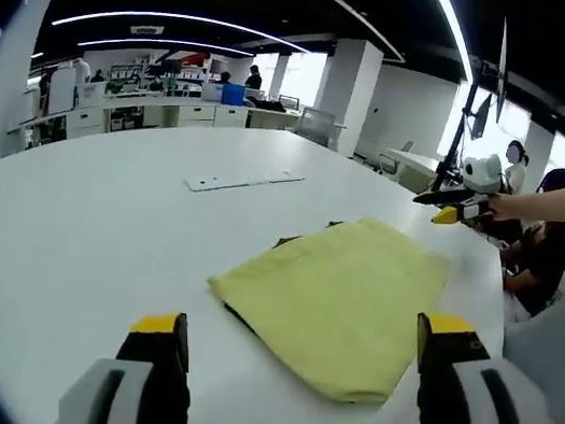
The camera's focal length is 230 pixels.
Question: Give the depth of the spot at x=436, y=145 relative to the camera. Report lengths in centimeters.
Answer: Its depth is about 372.7 centimeters.

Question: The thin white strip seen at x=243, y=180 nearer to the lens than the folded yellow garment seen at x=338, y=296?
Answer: No

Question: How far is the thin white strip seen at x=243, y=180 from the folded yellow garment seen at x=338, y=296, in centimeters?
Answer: About 32.8 centimeters.

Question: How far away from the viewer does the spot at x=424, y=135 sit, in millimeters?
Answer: Approximately 3868 millimeters.

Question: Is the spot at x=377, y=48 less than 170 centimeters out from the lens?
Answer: No

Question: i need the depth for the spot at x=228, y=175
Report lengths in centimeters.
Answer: Maybe 48.7 centimeters.

